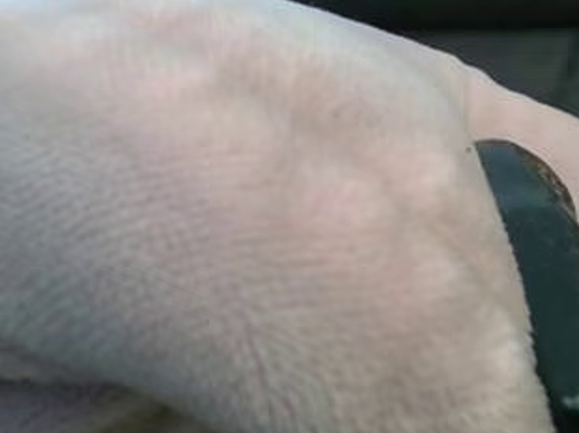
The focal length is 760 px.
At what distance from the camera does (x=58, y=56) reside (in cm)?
6.1

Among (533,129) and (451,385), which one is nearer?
(451,385)

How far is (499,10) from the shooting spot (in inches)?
32.54

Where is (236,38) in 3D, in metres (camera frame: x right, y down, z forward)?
(-0.005, -0.015, 0.065)

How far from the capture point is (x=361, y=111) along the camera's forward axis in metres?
0.064

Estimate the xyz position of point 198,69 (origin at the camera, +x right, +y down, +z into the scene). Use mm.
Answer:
(-7, -12, 62)

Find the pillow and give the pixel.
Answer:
(107, 200)

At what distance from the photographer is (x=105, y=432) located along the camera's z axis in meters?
0.075

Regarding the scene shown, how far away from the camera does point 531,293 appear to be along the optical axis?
6.0 centimetres

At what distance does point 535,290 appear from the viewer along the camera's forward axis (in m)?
0.060

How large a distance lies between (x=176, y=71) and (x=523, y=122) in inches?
2.54

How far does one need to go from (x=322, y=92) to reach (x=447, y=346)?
2.4 centimetres

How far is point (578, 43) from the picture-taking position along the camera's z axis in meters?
0.834

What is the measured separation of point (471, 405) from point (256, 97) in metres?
0.029

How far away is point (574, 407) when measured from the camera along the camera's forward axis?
2.20 inches

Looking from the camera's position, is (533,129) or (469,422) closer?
(469,422)
